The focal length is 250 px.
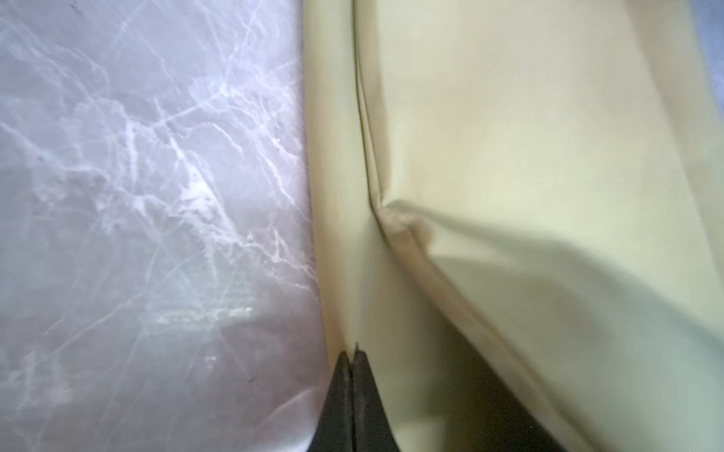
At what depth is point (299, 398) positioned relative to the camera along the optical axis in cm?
10.2

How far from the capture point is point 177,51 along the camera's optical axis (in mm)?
94

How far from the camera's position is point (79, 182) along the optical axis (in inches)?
3.38

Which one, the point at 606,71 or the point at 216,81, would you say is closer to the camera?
the point at 216,81

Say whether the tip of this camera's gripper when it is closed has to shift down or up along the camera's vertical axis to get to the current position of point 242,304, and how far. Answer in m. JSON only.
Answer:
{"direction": "up", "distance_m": 0.021}

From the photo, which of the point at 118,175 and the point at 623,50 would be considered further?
the point at 623,50

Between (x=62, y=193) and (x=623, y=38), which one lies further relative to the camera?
(x=623, y=38)

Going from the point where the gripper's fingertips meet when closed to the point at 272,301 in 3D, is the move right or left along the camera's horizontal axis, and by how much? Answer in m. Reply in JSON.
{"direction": "left", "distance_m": 0.031}

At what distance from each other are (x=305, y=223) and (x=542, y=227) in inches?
4.00

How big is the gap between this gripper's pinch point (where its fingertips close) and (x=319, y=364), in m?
0.017

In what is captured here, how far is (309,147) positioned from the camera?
0.103 meters

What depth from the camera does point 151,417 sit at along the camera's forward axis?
0.090 meters

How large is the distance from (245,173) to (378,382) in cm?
9.8

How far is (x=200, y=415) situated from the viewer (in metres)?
0.094

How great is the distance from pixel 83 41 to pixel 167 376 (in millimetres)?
113

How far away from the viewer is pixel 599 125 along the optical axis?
120mm

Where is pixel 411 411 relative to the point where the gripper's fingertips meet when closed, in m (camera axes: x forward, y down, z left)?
(0.018, 0.028, -0.026)

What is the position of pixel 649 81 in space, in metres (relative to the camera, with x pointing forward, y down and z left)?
(0.129, -0.067, -0.151)

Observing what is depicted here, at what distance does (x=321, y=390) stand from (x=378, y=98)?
0.377ft

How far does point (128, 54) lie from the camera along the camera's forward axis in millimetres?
90

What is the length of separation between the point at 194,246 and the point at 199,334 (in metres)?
0.030

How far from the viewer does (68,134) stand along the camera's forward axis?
0.085m

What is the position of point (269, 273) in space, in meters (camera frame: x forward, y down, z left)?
(0.100, 0.019, 0.033)

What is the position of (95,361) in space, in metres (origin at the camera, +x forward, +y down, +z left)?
(0.086, 0.045, 0.088)

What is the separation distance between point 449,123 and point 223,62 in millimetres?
92
